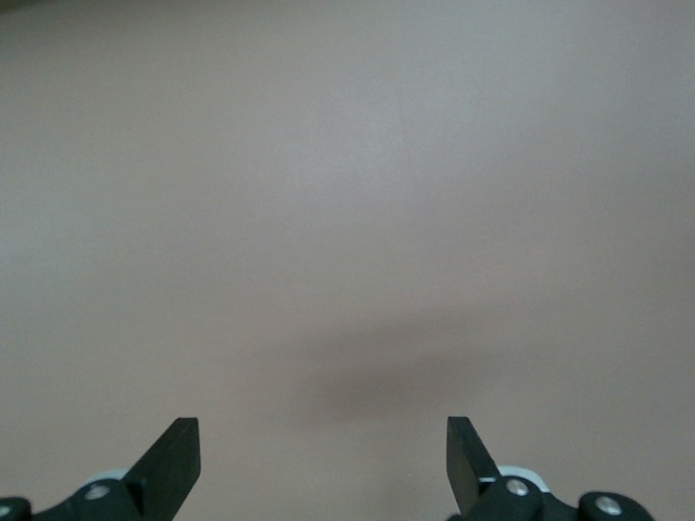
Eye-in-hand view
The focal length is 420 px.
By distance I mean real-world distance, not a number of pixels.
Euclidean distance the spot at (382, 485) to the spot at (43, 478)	21 inches
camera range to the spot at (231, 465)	25 inches
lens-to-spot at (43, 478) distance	26 inches
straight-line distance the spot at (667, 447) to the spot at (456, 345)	13 inches
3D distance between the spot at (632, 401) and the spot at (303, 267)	19 inches
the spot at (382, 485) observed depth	24 inches
